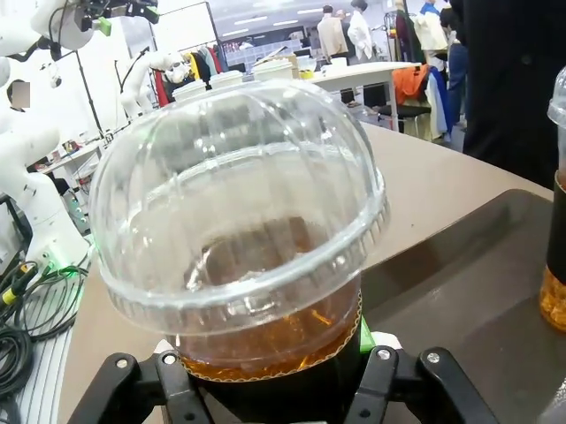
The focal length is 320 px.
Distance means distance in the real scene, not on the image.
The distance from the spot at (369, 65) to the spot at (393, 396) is 248.9 cm.
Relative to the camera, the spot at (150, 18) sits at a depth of 43.6 cm.
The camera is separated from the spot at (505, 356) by 16.4 cm.
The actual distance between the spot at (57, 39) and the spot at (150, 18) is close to 19.2 cm.
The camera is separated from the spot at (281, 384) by 8.5 cm.
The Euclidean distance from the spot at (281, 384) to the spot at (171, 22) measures 508.5 cm.
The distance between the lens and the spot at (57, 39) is 41.1 cm.
